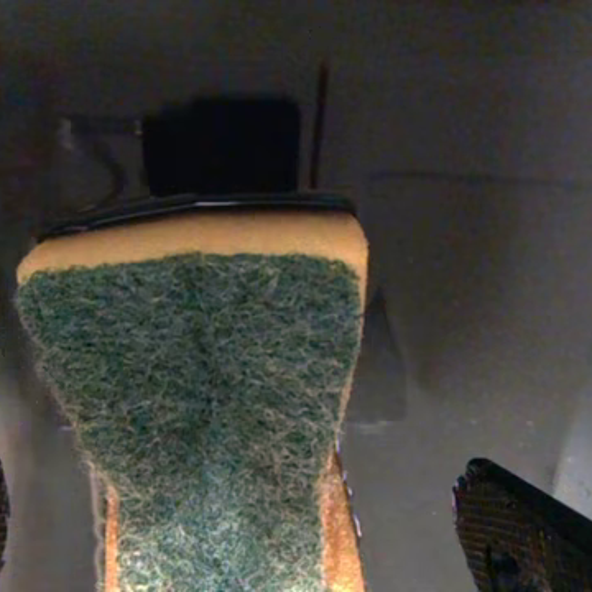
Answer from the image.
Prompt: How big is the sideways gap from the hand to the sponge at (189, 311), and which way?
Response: 0.5cm to the left.

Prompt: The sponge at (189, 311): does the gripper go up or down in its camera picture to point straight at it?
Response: Up.

